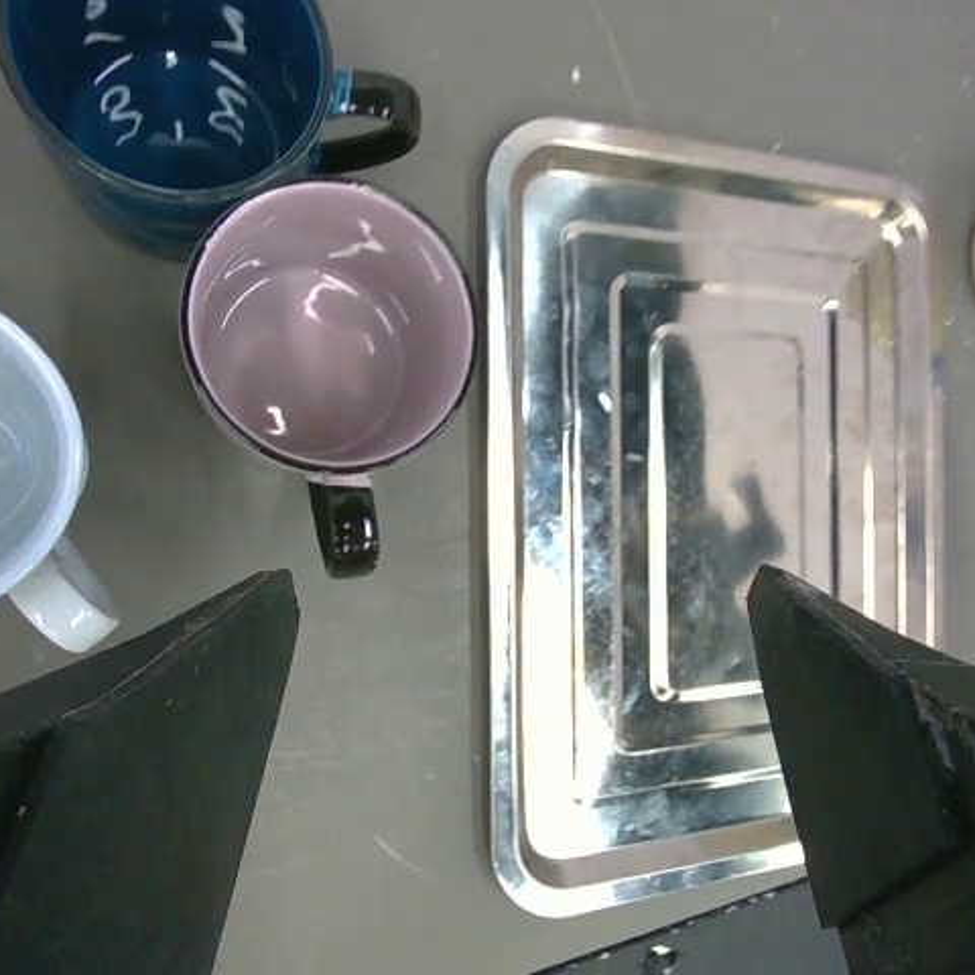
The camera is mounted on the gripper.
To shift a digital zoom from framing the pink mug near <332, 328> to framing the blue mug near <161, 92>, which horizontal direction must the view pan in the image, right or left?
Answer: left
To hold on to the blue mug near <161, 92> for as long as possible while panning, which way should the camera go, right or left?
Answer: left
